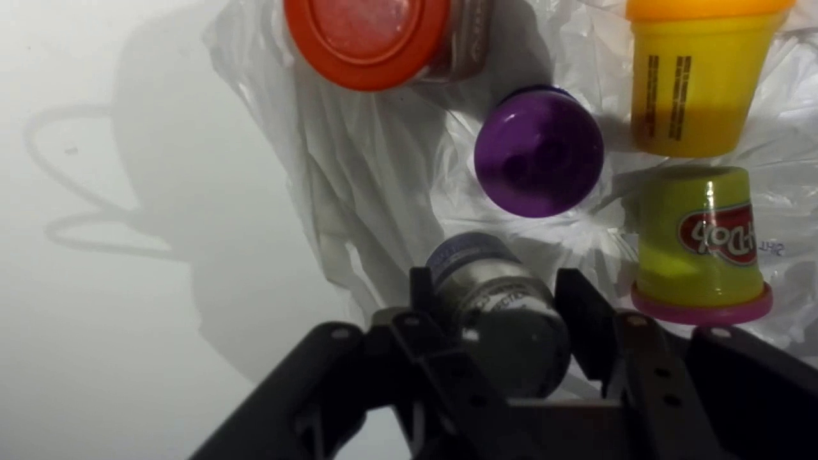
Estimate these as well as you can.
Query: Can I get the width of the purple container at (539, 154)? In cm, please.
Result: Width-wise, the purple container at (539, 154) comes in at 4.5 centimeters.
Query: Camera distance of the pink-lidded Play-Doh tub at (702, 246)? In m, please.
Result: Along the camera's viewing axis, the pink-lidded Play-Doh tub at (702, 246) is 0.183 meters out.
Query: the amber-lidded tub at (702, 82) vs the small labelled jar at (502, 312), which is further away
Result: Comparing the small labelled jar at (502, 312) and the amber-lidded tub at (702, 82), the more distant object is the amber-lidded tub.
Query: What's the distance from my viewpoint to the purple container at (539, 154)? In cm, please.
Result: The depth of the purple container at (539, 154) is 16.7 centimeters.
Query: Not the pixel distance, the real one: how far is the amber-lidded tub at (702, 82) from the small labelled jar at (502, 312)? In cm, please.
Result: The actual distance between the amber-lidded tub at (702, 82) and the small labelled jar at (502, 312) is close to 10.6 centimeters.
